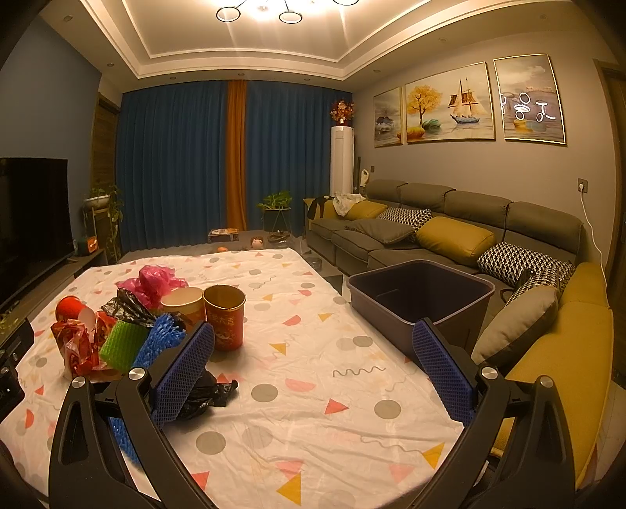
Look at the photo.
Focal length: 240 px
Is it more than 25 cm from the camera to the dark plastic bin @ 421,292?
yes

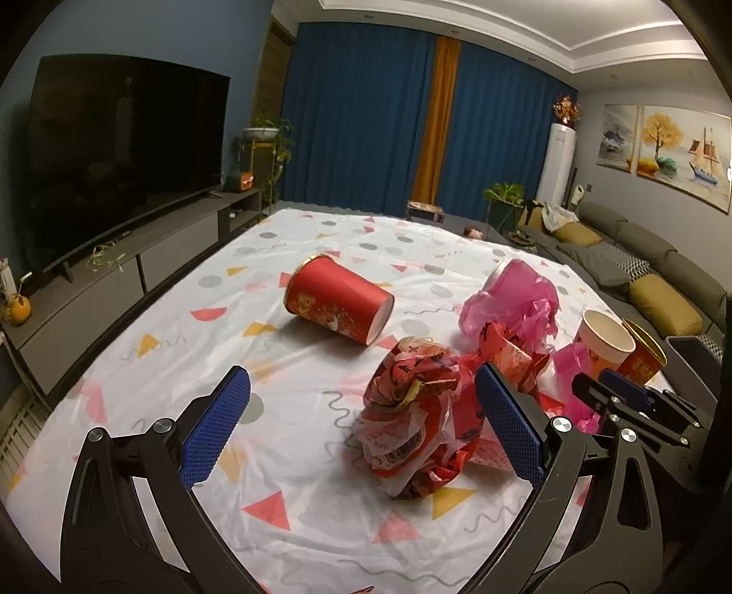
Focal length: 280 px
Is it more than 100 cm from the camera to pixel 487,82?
yes

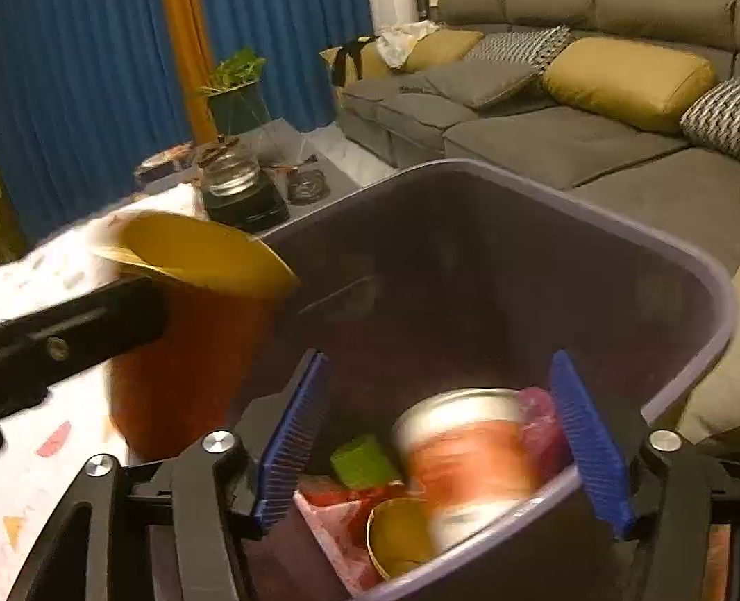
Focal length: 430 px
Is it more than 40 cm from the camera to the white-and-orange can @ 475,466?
no

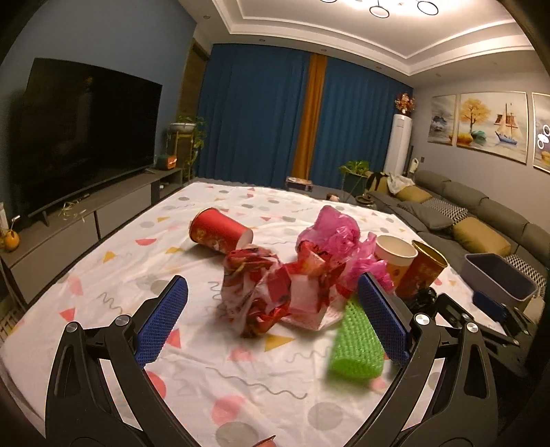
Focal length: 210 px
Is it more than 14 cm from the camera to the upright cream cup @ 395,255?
yes

